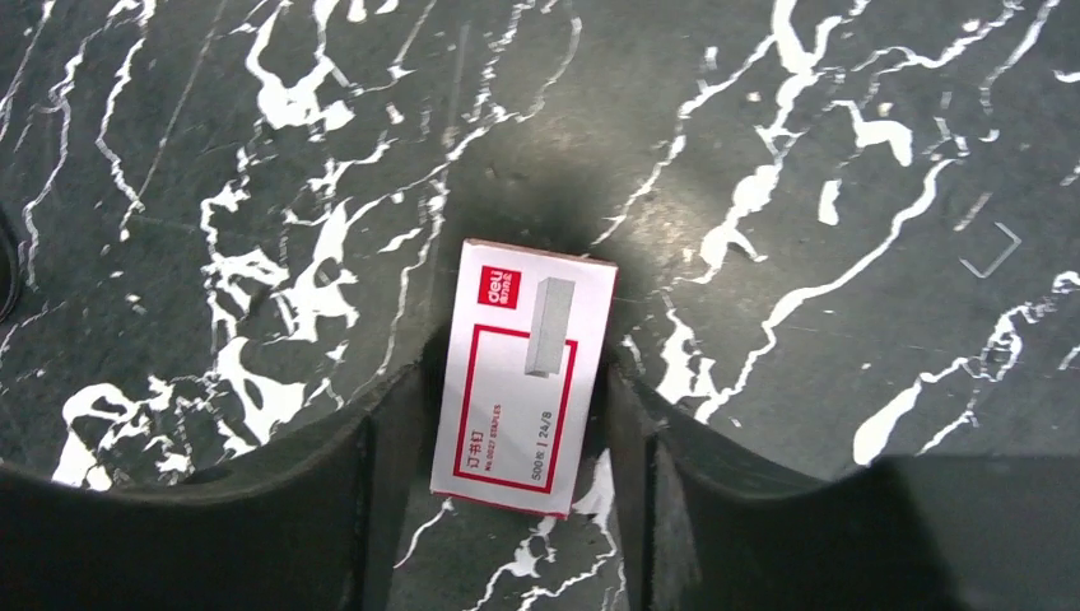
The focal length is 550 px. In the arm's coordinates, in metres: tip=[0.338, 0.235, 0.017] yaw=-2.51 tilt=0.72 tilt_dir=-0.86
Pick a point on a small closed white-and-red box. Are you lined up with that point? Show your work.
Small closed white-and-red box: pixel (525, 369)
Going straight down, the gripper lands at: (511, 376)
Offset right in the picture ~ 0.004 m
Offset up in the picture ~ 0.003 m
Picture right, in the arm's axes = (cos(yaw), sin(yaw)) = (cos(-2.51), sin(-2.51)) = (-0.807, -0.590)
Picture up, in the arm's axes = (-sin(yaw), cos(yaw)) = (0.590, -0.807)
Move = offset right * picture right + offset up * picture up = 0.004 * (-0.807, -0.590) + 0.003 * (0.590, -0.807) = (-0.001, -0.005) m
New position = tip + move = (0.338, 0.235) + (-0.001, -0.005) = (0.337, 0.230) m
Length of the move = sqrt((-0.001)**2 + (-0.005)**2) = 0.005 m
Lined up (within 0.02 m)? 0.005 < 0.02, so yes
